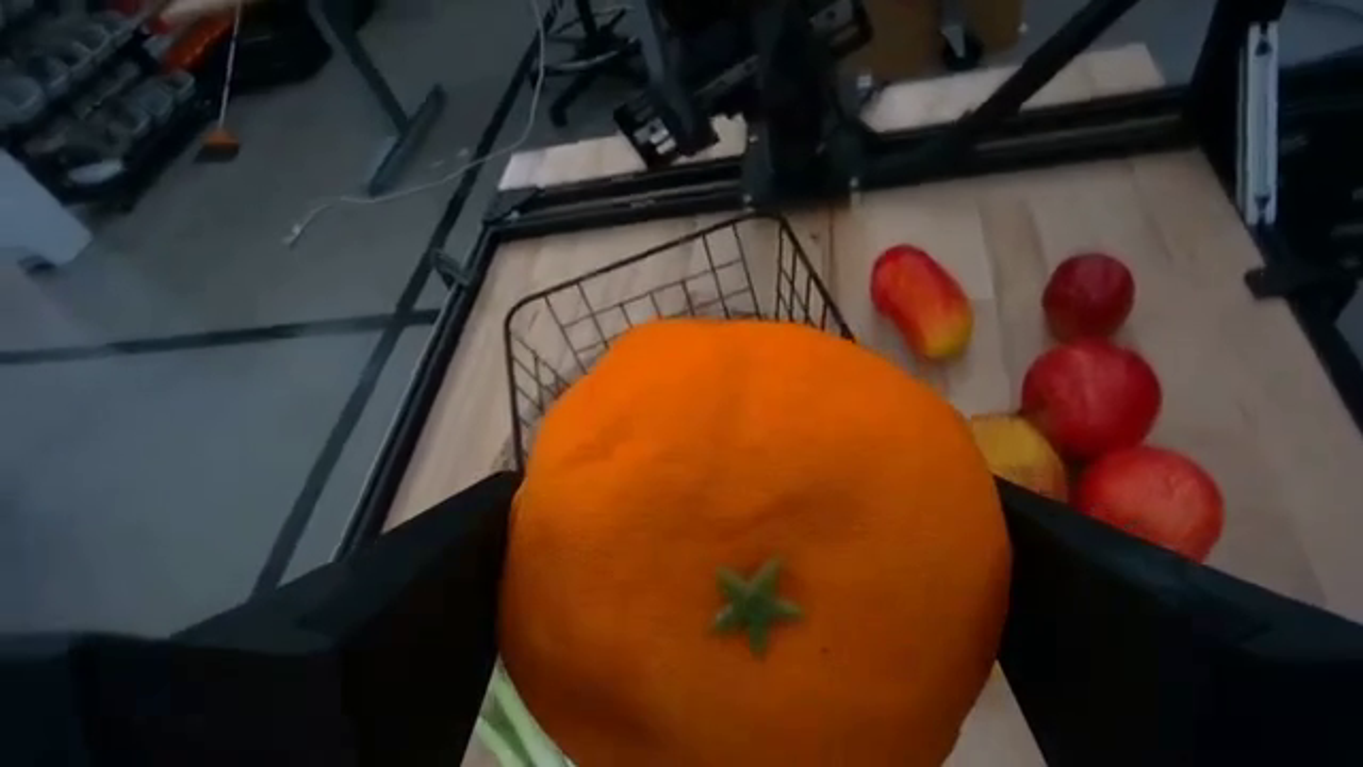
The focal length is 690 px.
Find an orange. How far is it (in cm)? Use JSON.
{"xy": [750, 459], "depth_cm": 7.7}
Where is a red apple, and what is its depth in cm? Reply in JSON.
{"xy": [1146, 491], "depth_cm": 38.2}
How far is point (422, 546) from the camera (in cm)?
7.6
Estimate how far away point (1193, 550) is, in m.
0.38
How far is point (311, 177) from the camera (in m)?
3.03
